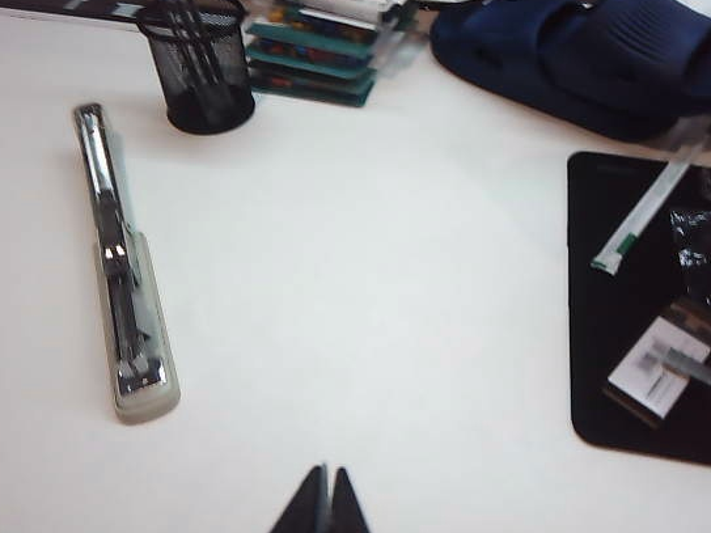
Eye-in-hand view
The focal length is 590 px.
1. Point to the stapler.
(123, 282)
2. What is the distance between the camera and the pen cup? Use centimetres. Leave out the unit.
51.1
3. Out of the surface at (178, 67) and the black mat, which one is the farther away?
surface at (178, 67)
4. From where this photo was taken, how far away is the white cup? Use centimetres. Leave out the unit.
no white cup in view
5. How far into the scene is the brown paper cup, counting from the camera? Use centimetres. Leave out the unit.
brown paper cup not found
